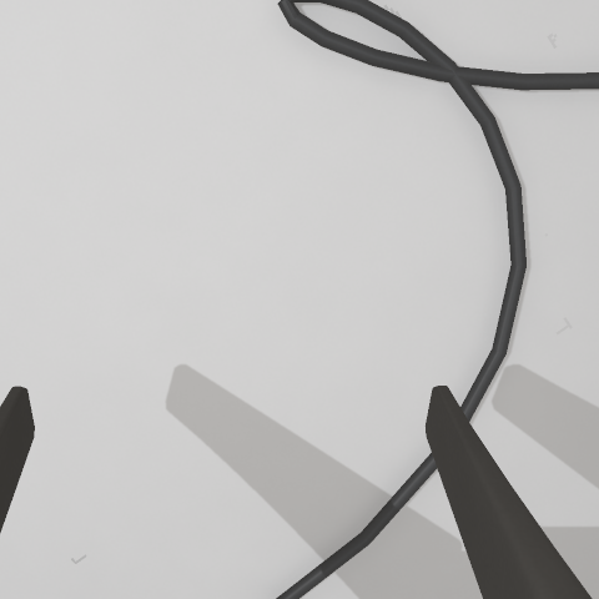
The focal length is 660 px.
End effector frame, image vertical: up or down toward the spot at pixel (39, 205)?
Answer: up
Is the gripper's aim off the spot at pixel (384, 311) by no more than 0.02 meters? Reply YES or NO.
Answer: NO
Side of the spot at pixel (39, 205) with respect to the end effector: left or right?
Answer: left
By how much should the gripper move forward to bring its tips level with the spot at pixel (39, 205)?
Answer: approx. 0.051 meters
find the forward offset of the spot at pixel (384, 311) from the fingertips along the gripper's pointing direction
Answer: approx. 0.041 meters
